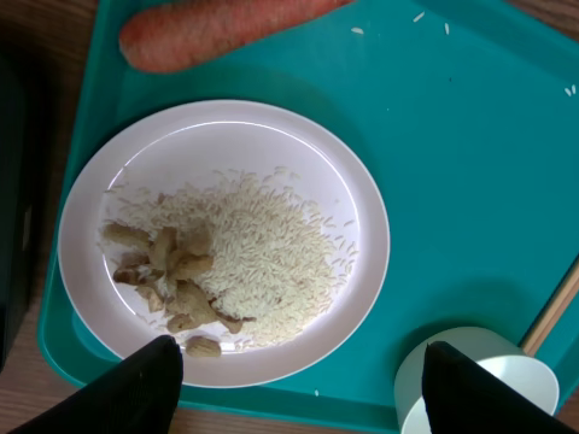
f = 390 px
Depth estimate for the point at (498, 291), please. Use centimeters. About 29.0 cm.
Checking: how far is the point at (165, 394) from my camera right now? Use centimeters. Looks like 8.6 cm.
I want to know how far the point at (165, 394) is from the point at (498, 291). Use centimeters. About 27.6 cm.
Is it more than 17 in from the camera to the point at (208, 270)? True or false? false
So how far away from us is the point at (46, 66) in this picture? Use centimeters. Roughly 19.6 cm from the viewpoint.
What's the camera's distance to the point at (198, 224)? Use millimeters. Its depth is about 225 mm.
